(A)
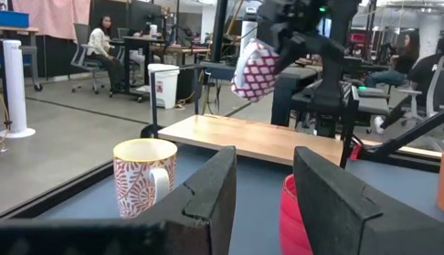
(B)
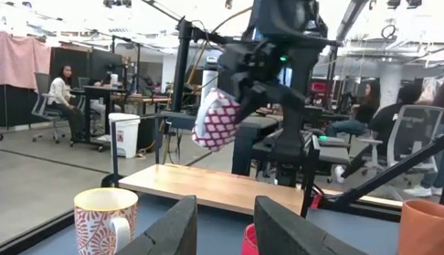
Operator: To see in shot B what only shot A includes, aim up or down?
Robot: down
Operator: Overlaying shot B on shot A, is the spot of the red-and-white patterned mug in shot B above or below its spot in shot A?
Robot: below
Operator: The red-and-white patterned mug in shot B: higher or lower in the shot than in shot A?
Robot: lower
